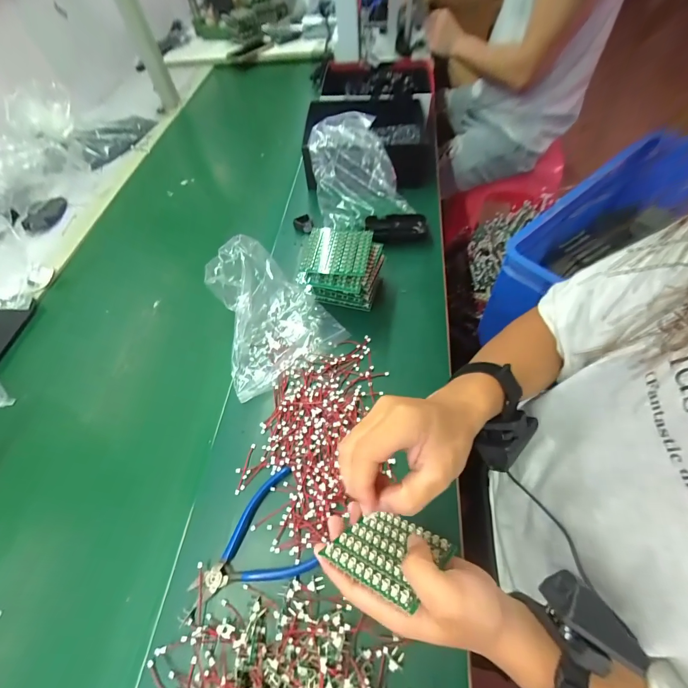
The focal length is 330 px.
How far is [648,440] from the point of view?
23.7 cm

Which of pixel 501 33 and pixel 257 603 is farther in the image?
pixel 501 33

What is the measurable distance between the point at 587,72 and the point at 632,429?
1242mm

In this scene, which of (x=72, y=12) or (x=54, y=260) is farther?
(x=72, y=12)

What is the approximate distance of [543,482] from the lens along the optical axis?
38.6 centimetres

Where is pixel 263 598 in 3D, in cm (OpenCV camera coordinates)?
(-8.0, 25.3, 32.8)

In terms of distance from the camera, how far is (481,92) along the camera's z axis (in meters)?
1.121

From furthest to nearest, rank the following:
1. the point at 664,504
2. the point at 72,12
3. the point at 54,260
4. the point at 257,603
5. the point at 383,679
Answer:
1. the point at 72,12
2. the point at 54,260
3. the point at 257,603
4. the point at 383,679
5. the point at 664,504

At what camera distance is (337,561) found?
256 millimetres

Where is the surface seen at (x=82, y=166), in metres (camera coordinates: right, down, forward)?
(-0.579, -0.394, 0.733)

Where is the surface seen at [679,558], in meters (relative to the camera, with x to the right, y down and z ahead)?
(0.212, 0.136, 0.209)

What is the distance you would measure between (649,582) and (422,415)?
0.654 ft

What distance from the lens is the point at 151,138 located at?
2.831 feet

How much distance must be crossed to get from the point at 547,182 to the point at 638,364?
4.474 feet

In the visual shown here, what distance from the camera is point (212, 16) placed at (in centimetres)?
120.1

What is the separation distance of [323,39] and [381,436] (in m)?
1.258

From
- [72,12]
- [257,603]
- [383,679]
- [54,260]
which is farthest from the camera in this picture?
[72,12]

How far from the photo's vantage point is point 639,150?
81.9cm

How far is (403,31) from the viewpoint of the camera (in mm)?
1159

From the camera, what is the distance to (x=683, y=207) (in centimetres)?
90.1

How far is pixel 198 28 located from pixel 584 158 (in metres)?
1.573

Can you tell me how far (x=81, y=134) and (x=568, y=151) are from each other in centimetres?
152.7

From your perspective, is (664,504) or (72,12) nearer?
(664,504)
